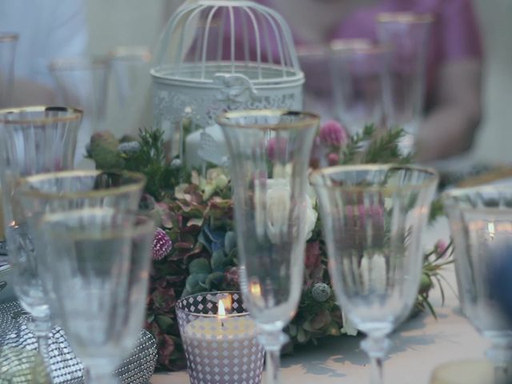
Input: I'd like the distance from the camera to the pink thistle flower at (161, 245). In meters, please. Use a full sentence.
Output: The range from the camera to the pink thistle flower at (161, 245) is 1.263 m.
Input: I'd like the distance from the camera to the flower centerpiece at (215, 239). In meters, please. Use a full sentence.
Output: The range from the camera to the flower centerpiece at (215, 239) is 1.302 m.
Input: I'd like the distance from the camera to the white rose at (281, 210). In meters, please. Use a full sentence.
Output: The range from the camera to the white rose at (281, 210) is 1.079 m.
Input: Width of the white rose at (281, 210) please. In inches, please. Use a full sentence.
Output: From the image, the width of the white rose at (281, 210) is estimated at 2.1 in.
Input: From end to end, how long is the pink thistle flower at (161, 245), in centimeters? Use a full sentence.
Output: The estimated length of the pink thistle flower at (161, 245) is 2.7 cm.
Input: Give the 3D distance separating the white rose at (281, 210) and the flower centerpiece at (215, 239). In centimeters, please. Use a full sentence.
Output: A string stretched from the white rose at (281, 210) to the flower centerpiece at (215, 239) would measure 23.3 cm.
